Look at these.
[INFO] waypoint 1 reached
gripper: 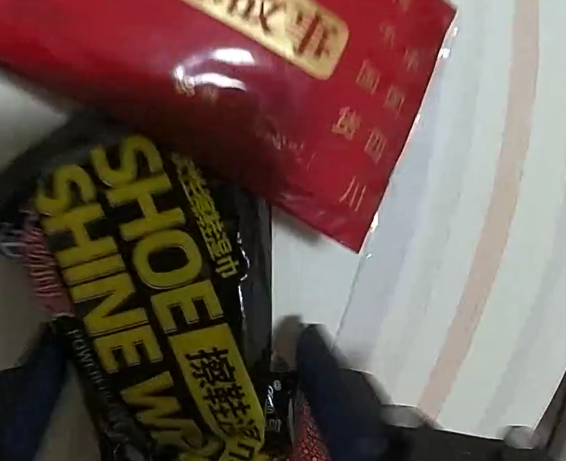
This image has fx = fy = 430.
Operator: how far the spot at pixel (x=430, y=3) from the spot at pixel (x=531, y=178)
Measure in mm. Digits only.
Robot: 64
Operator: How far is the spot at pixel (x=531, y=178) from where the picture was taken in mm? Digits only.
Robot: 120
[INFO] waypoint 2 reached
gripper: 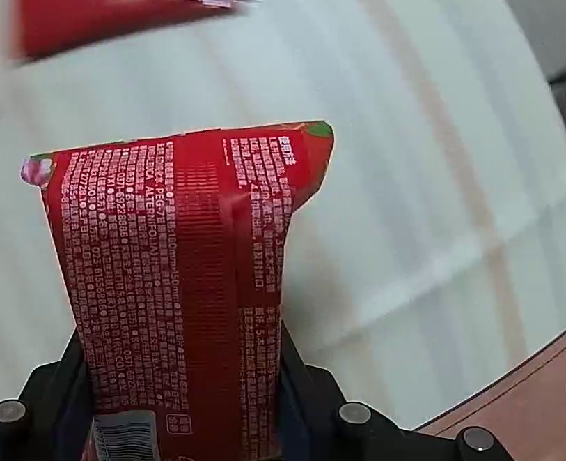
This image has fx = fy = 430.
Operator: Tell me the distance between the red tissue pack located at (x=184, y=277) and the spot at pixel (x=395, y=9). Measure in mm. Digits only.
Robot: 129
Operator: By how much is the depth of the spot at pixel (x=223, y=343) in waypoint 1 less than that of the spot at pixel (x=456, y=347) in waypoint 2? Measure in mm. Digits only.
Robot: 68
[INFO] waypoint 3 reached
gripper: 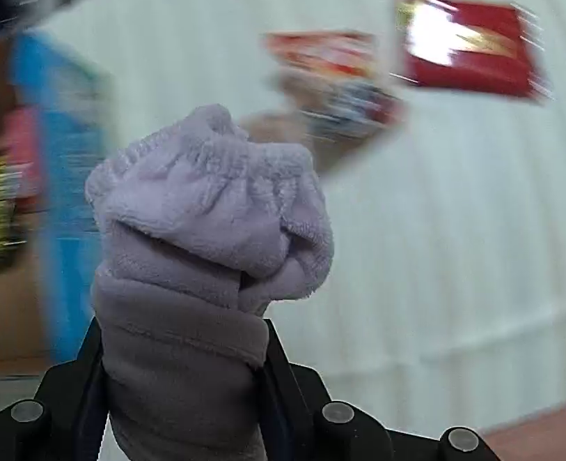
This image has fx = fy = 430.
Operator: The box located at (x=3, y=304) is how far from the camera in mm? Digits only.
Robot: 315
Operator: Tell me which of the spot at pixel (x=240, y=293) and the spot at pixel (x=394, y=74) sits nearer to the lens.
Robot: spot at pixel (x=240, y=293)
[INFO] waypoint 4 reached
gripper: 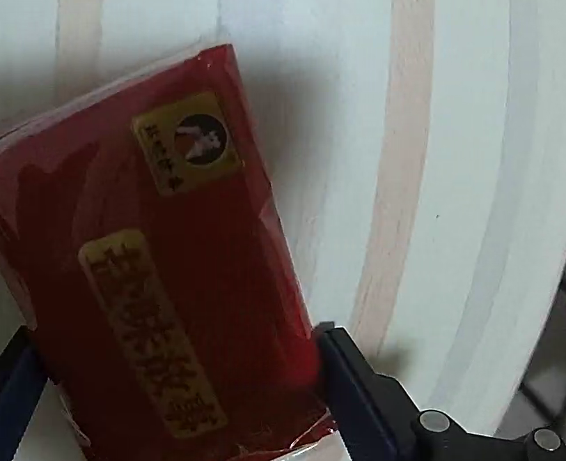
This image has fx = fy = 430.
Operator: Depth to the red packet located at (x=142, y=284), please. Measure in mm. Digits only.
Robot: 77
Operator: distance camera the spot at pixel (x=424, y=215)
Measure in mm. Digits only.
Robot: 100
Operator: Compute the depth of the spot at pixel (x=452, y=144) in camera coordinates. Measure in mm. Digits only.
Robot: 95
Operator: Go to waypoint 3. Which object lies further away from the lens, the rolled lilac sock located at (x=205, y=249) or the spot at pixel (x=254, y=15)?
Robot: spot at pixel (x=254, y=15)
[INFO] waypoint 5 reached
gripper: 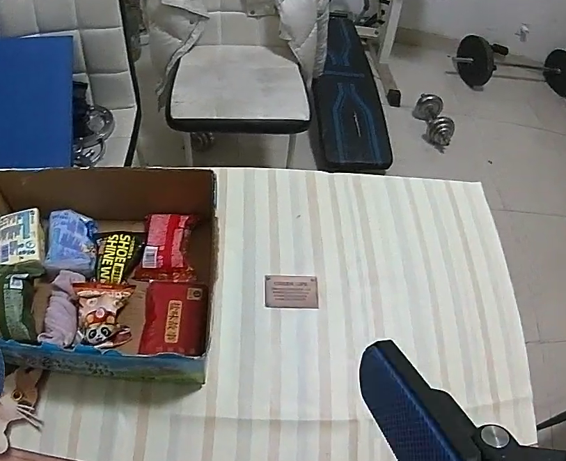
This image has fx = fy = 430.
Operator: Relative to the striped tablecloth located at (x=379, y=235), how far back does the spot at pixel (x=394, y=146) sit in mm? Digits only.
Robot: 1137
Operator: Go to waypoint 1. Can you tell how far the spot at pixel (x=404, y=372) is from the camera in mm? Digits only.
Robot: 127
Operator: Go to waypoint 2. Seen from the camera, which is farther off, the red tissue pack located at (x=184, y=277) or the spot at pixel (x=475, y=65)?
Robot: spot at pixel (x=475, y=65)
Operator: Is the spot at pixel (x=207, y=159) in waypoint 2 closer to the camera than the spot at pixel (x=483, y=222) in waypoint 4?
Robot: Yep.
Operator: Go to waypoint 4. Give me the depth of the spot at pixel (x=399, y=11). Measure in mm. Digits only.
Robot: 82
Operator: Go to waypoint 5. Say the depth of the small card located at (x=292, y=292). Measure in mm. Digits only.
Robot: 573
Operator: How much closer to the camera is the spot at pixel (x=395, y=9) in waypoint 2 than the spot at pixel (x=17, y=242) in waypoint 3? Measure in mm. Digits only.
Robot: 168
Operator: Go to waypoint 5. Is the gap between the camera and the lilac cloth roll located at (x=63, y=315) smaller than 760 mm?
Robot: Yep.
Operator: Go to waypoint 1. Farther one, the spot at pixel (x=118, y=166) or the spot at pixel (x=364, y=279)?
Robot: spot at pixel (x=364, y=279)
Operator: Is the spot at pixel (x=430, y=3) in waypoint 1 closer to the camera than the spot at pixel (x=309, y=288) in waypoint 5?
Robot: Yep.
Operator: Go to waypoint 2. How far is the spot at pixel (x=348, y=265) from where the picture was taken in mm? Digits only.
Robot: 157
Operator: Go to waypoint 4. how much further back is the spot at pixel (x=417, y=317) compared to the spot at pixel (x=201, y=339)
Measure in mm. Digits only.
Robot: 27
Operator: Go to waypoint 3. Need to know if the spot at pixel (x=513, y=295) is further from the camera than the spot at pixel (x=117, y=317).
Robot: Yep.
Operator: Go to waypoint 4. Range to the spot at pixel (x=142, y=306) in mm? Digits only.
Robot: 78
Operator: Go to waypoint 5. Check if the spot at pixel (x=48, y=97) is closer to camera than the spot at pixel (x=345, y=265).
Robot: Nope.
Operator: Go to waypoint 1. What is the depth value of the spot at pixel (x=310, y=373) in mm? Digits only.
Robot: 98
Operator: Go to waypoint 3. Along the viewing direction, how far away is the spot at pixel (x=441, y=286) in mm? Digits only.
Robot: 263
